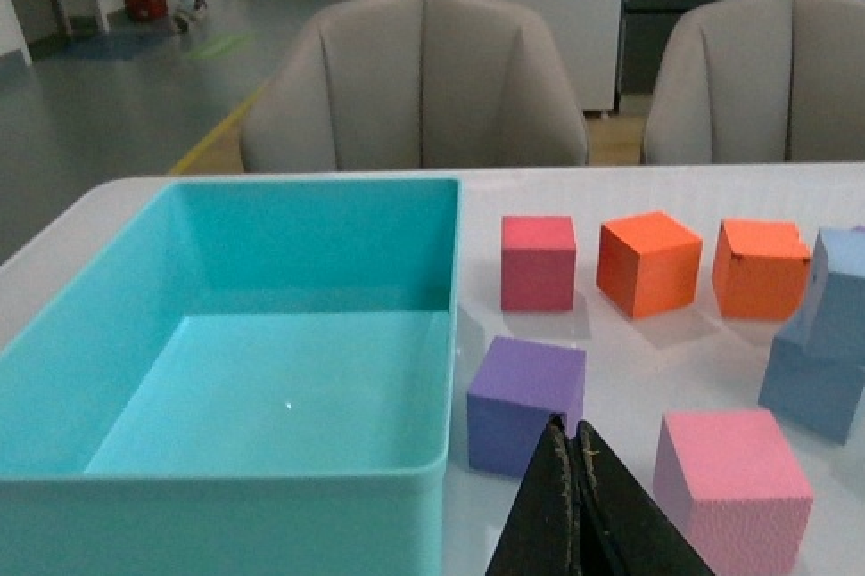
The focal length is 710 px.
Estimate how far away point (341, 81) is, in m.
1.014
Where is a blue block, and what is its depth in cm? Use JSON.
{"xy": [824, 396], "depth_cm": 44.4}
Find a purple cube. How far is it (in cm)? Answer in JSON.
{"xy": [527, 382], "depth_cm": 41.1}
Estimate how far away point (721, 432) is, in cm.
37.2
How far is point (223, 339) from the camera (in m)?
0.555
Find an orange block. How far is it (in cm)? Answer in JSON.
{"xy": [760, 271], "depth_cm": 54.8}
